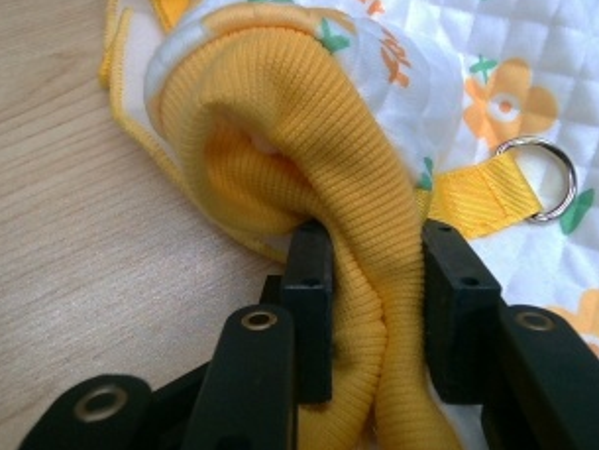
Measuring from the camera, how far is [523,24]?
0.117 metres

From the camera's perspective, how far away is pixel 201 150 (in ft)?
0.279

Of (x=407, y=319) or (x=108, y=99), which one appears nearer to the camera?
(x=407, y=319)

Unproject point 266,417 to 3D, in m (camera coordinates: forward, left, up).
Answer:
(0.052, 0.004, -0.023)

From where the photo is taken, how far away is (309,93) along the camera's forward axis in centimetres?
7.7

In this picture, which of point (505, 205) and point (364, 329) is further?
point (505, 205)

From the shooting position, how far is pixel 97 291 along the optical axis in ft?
0.367

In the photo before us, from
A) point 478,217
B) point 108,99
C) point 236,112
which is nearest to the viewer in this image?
point 236,112

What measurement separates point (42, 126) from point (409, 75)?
0.107m

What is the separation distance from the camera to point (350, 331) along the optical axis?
0.285 feet

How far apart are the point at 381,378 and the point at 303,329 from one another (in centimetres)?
2.2

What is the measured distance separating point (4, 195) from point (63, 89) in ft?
0.123

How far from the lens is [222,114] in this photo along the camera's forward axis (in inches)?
3.17

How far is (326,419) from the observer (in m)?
0.082

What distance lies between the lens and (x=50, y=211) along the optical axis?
0.396 ft

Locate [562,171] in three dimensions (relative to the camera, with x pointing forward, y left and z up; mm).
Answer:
(116, -75, 15)

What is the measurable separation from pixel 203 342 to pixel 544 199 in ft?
0.333

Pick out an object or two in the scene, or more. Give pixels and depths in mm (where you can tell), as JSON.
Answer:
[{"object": "quilted flower-print garment", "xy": [592, 132], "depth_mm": 112}, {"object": "metal D-ring", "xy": [537, 177]}]
